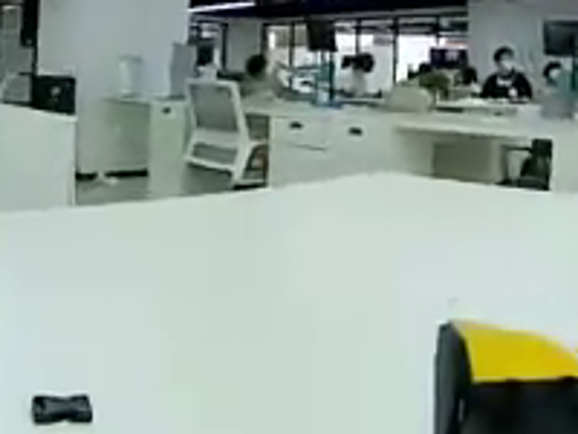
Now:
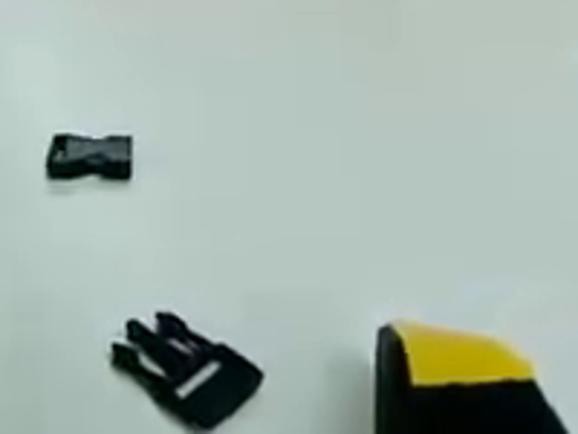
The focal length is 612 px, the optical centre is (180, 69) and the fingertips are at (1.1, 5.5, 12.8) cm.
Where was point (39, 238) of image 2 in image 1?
out of view
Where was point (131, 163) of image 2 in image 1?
[91, 412]
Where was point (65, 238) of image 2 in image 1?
out of view
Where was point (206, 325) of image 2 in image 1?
out of view
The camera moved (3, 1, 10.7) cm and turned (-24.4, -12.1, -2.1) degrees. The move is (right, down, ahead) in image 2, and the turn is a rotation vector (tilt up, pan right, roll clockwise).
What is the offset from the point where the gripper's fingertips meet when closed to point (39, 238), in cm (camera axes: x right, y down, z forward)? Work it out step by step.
In image 1: out of view, so can't triangulate
Depth ≈ 16.7 cm
Right of the camera ≈ -4.0 cm
Down from the camera ≈ 4.9 cm
Offset = (right, down, depth) − fingertips = (-4.0, 4.9, 16.7) − (1.1, 5.5, 12.8) = (-5.1, -0.6, 3.9) cm
Between the fingers? no
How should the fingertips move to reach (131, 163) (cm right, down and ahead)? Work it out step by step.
In image 1: (91, 412)
Lens distortion: too large to triangulate
Depth ≈ 19.6 cm
Right of the camera = (x − centre x) × depth / focal length = (131 − 180) × 19.6 / 612 = -1.6 cm
Down from the camera = (y − centre y) × depth / focal length = (163 − 69) × 19.6 / 612 = 3.0 cm
Offset = (right, down, depth) − fingertips = (-1.6, 3.0, 19.6) − (1.1, 5.5, 12.8) = (-2.7, -2.5, 6.8) cm
Between the fingers? no
